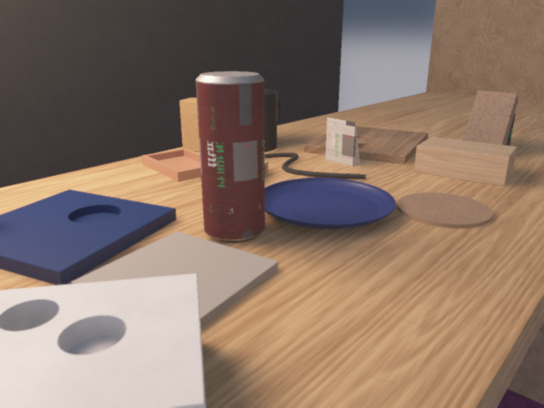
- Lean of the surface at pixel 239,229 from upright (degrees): 0
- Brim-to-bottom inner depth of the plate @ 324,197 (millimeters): 9
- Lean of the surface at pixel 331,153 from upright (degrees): 0
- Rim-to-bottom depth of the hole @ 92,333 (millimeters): 11
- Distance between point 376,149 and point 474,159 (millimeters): 143
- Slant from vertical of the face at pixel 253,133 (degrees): 0
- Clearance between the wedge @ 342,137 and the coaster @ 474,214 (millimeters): 126
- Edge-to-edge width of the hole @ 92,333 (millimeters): 28
